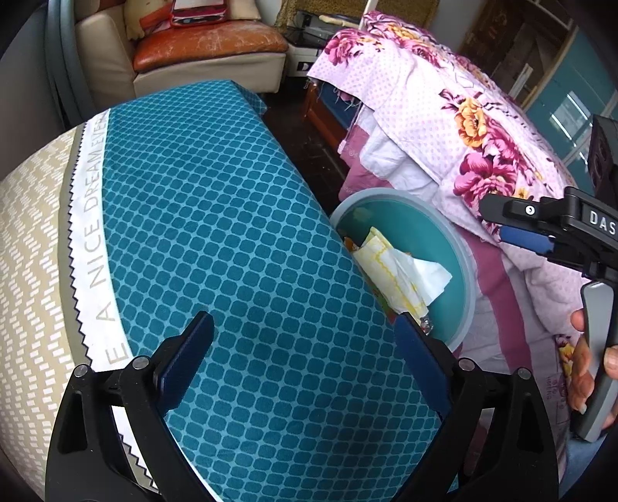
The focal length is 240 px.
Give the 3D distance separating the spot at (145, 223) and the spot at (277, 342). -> 14.1 centimetres
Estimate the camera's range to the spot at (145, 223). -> 16.4 centimetres
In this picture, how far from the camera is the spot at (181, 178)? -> 18.9 centimetres
